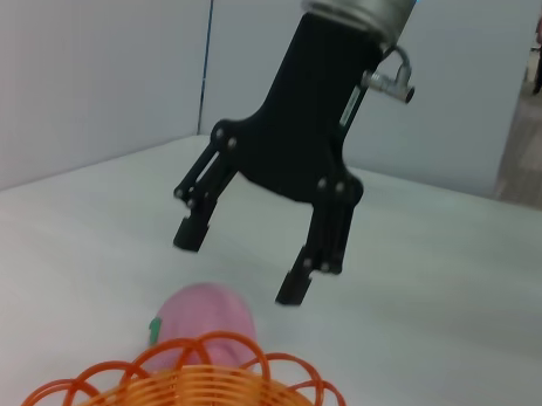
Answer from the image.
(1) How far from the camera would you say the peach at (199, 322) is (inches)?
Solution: Its depth is about 14.2 in.
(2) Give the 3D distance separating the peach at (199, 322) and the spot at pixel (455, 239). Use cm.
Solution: They're about 37.1 cm apart.
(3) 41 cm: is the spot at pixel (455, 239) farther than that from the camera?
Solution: yes
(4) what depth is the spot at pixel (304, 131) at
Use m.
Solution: 0.342 m, roughly.
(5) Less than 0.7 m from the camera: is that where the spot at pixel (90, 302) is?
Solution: yes
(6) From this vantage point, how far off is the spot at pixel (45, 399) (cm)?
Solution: Somewhere near 35.3 cm.
